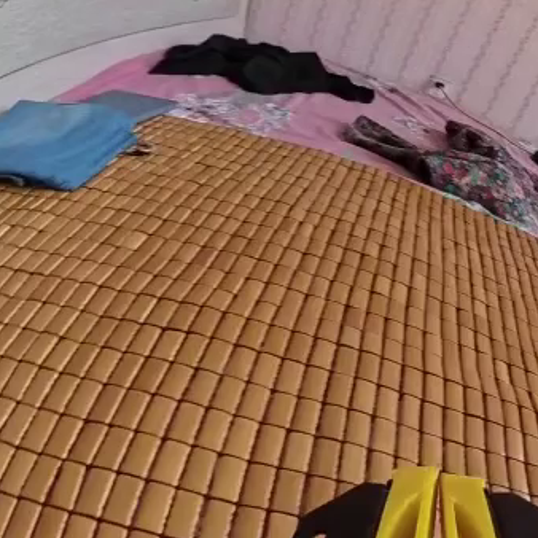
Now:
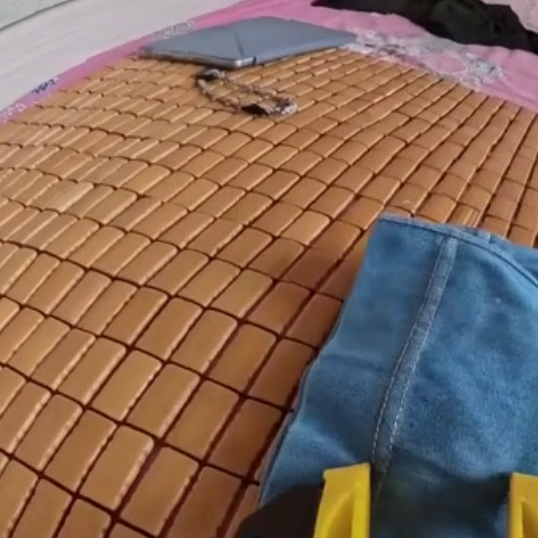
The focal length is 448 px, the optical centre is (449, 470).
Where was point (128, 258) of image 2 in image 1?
[37, 264]
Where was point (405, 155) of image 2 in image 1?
[197, 192]
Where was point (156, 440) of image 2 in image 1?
[59, 338]
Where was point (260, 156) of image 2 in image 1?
[108, 203]
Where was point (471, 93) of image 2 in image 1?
[259, 139]
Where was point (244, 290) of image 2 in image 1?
[100, 274]
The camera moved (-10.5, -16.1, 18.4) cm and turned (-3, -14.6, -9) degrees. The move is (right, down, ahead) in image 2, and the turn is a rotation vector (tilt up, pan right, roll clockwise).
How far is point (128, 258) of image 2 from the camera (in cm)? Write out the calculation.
In image 1: (37, 264)
Lens distortion: too large to triangulate
Depth by eye ≈ 20.1 cm
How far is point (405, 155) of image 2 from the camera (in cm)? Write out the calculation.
In image 1: (197, 192)
Lens distortion: too large to triangulate
Depth by eye ≈ 32.1 cm
